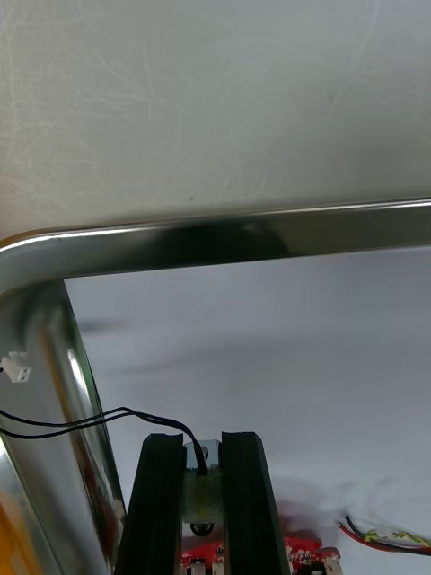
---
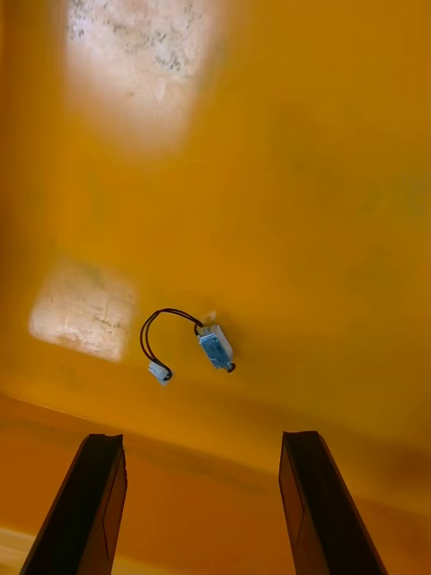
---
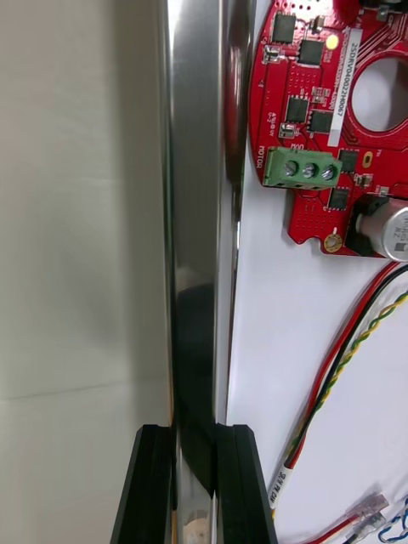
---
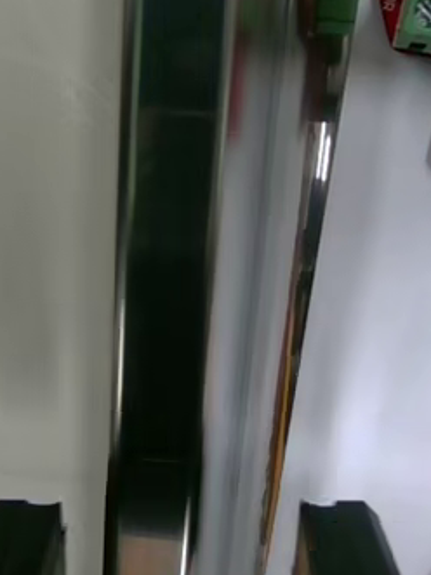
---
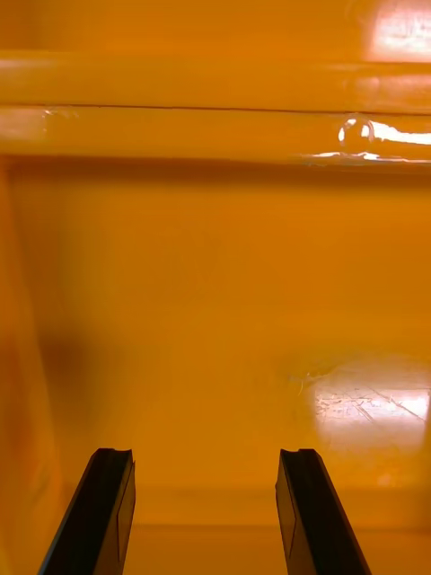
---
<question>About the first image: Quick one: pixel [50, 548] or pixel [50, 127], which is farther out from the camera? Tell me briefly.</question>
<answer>Pixel [50, 548], I'd say.</answer>
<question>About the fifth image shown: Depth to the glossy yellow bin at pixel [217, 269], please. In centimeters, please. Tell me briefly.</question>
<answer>20.2 centimeters.</answer>
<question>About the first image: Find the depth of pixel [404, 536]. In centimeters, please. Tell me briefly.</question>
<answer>About 18.2 centimeters from the camera.</answer>
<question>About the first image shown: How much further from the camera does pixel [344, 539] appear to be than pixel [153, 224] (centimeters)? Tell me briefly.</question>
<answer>That's about 9.6 centimeters.</answer>
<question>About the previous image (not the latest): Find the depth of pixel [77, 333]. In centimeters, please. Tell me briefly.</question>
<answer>Its depth is about 11.6 centimeters.</answer>
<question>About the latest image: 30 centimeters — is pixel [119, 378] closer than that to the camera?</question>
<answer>yep</answer>
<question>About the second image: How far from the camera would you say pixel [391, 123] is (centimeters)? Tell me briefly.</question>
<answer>It's 14.1 centimeters away.</answer>
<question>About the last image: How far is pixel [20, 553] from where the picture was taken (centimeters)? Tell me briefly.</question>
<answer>Depth: 20.3 centimeters.</answer>
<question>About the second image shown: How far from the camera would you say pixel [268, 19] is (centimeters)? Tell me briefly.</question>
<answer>That's 12.9 centimeters.</answer>
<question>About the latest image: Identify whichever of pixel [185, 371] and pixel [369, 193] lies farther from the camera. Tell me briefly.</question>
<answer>The more distant is pixel [185, 371].</answer>
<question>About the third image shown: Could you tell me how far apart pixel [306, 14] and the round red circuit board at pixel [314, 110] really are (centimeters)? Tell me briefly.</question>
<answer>Around 2.6 centimeters, point to point.</answer>
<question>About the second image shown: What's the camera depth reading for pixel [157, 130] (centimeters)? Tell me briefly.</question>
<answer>Roughly 14.7 centimeters from the viewpoint.</answer>
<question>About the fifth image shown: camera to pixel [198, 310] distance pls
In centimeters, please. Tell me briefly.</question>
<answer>It's 21.1 centimeters away.</answer>
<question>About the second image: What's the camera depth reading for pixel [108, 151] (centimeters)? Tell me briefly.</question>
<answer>Roughly 15.2 centimeters from the viewpoint.</answer>
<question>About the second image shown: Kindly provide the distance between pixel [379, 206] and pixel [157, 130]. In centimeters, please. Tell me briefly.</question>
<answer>Around 10.1 centimeters, point to point.</answer>
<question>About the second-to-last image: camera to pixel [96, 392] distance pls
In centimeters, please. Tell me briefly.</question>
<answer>Its depth is about 12.0 centimeters.</answer>
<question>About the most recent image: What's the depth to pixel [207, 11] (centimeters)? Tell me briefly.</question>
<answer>15.7 centimeters, roughly.</answer>
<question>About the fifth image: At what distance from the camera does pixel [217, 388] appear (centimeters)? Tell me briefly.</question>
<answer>About 23.1 centimeters from the camera.</answer>
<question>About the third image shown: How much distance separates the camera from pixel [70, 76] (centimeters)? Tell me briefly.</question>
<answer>Pixel [70, 76] sits about 8.6 centimeters away.</answer>
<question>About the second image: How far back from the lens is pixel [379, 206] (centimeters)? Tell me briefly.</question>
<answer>I'd say 15.4 centimeters.</answer>
